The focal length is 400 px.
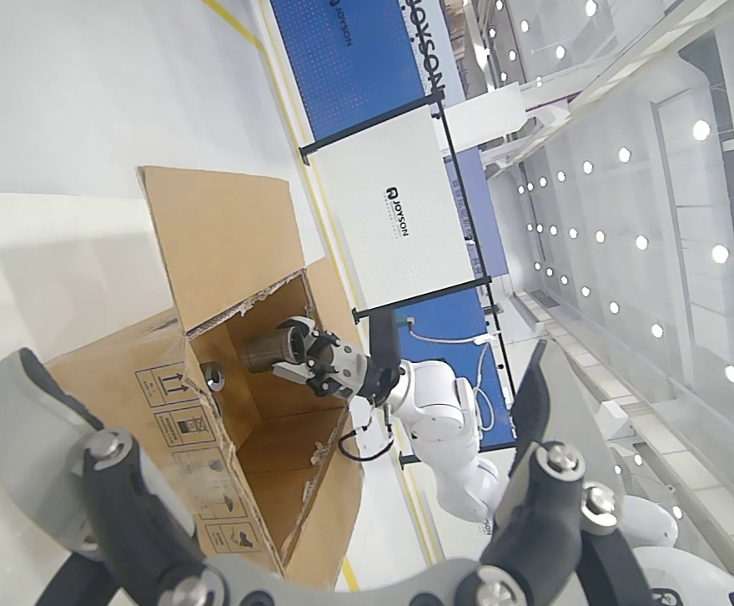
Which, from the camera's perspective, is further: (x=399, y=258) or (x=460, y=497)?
(x=399, y=258)

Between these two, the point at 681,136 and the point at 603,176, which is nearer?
the point at 681,136

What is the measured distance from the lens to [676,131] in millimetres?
4736

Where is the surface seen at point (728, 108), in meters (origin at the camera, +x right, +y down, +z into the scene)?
(3.646, -1.968, 4.057)

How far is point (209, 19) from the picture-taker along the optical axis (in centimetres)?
230.3

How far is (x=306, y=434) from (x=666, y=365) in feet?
22.130

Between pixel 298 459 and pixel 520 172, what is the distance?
7465mm

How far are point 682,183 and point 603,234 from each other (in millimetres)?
1606

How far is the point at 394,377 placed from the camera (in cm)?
49.9

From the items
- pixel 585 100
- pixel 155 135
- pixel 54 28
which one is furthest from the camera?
pixel 585 100

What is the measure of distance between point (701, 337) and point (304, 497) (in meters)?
6.284

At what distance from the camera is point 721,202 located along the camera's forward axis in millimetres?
4353

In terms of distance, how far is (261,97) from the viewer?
280.5cm

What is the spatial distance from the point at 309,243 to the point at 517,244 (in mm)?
5223

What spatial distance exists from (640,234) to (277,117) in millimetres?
5122

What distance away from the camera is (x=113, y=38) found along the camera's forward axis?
1.449m

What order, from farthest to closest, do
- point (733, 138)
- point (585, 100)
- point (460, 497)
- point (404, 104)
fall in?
point (585, 100)
point (733, 138)
point (404, 104)
point (460, 497)

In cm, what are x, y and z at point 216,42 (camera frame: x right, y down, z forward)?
(-87.6, -151.7, 232.2)

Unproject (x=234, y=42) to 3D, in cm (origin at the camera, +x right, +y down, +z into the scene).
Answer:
(-85.1, -167.7, 257.8)

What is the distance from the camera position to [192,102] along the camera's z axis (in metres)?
1.881

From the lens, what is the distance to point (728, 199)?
426.2 cm

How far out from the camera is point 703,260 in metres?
4.770

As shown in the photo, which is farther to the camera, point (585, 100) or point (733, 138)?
point (585, 100)
